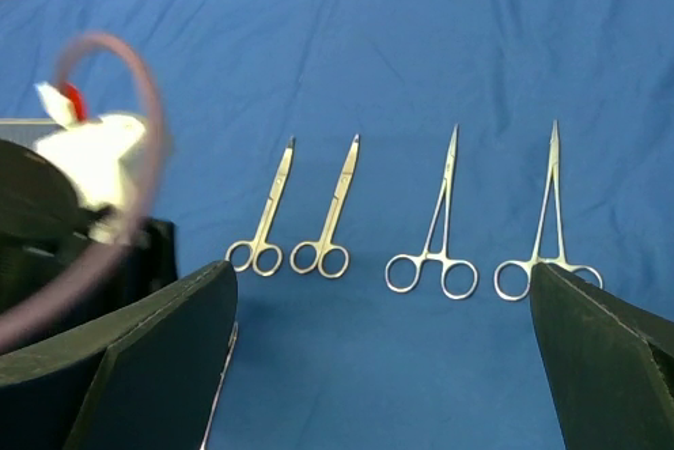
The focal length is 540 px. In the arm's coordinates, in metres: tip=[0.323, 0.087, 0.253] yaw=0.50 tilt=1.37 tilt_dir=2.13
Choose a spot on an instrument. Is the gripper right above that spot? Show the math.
Instrument: at (445, 199)
Where the gripper would land: (474, 395)
Gap right in the picture ≈ -0.013 m
Gap up in the picture ≈ 0.154 m
Picture right, in the arm's axes = (cos(yaw), sin(yaw)) = (cos(0.50), sin(0.50)) = (0.878, 0.479)
Picture up, in the arm's axes = (-sin(yaw), cos(yaw)) = (-0.479, 0.878)
Move = gap right × picture right + gap up × picture up = -0.013 × (0.878, 0.479) + 0.154 × (-0.479, 0.878) = (-0.085, 0.129) m
New position = tip + move = (0.323, 0.087) + (-0.085, 0.129) = (0.238, 0.216) m
Distance to move = √((-0.085)² + 0.129²) = 0.154 m
Lined up (within 0.02 m)? 0.154 ≥ 0.02, so no
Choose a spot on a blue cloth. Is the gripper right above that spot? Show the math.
Blue cloth: at (378, 407)
Where the gripper would land: (474, 395)
Gap right in the picture ≈ -0.067 m
Gap up in the picture ≈ -0.006 m
Picture right, in the arm's axes = (cos(yaw), sin(yaw)) = (cos(0.50), sin(0.50)) = (0.878, 0.479)
Picture up, in the arm's axes = (-sin(yaw), cos(yaw)) = (-0.479, 0.878)
Move = gap right × picture right + gap up × picture up = -0.067 × (0.878, 0.479) + (-0.006) × (-0.479, 0.878) = (-0.056, -0.037) m
New position = tip + move = (0.323, 0.087) + (-0.056, -0.037) = (0.267, 0.050) m
Distance to move = √((-0.056)² + (-0.037)²) = 0.067 m
Lined up (within 0.02 m)? 0.067 ≥ 0.02, so no
